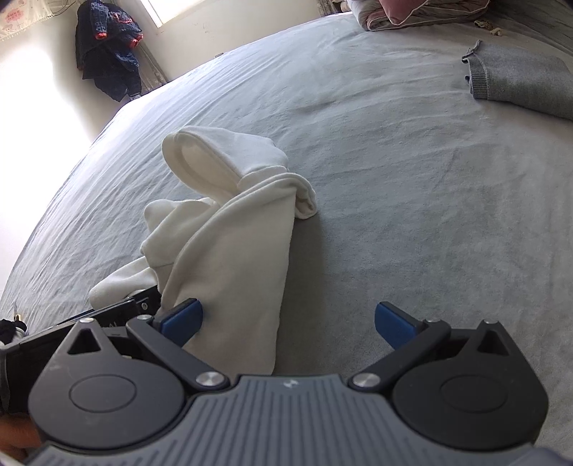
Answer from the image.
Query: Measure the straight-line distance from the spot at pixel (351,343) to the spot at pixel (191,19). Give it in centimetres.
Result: 266.2 cm
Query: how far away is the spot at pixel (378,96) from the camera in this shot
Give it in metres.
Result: 0.325 m
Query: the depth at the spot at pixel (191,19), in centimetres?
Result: 165.1 cm
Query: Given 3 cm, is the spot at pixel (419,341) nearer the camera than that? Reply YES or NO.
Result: NO
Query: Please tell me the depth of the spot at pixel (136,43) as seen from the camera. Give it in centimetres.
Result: 156.4 cm
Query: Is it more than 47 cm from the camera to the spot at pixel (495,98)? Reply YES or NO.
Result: NO
